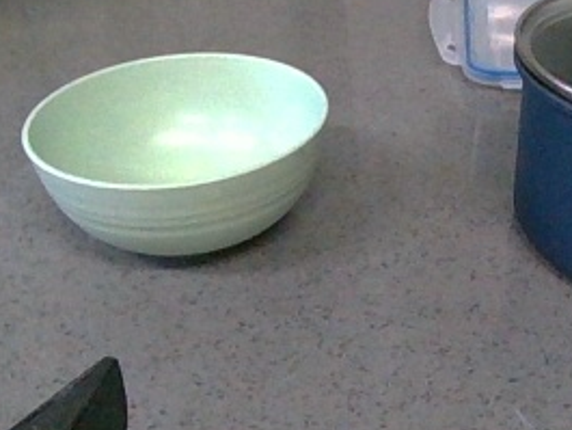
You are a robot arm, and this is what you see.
Distance of the point at <59, 277> from the lens?
=> About 39.3 centimetres.
Please identify which of the point at <156, 50> and the point at <154, 72> is nearest the camera.
=> The point at <154, 72>.
The point at <428, 269> and the point at <268, 113>: how much farther off is the second one?
=> About 6.4 centimetres.
10 centimetres: is the point at <538, 290> farther than that from the camera?
=> Yes.
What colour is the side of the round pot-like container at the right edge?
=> Dark blue.
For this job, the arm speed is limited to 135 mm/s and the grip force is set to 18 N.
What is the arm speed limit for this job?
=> The arm speed limit is 135 mm/s.
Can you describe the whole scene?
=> A pale green bowl sits on a speckled grey surface. A pot-like container with a metallic rim is partly in view on the right, with part of a clear plastic container behind it. A dark gripper tip shows at the lower left.
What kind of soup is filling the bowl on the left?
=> There is no soup in the bowl; it looks empty.
